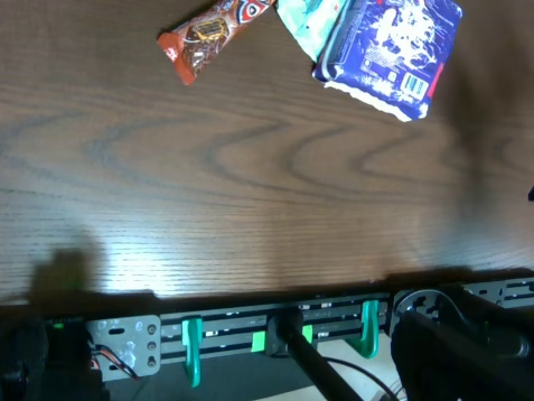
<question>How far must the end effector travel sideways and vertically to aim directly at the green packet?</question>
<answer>9.4 centimeters to the right, then 7.1 centimeters up</answer>
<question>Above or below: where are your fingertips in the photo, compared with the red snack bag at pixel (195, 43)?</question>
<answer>below</answer>
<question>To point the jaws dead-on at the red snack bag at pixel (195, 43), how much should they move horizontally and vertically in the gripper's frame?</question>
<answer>2.3 centimeters to the left, then 5.6 centimeters up</answer>
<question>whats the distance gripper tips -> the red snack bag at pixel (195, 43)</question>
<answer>~31.6 centimeters</answer>
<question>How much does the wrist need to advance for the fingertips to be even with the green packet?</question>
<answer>~34.0 centimeters</answer>
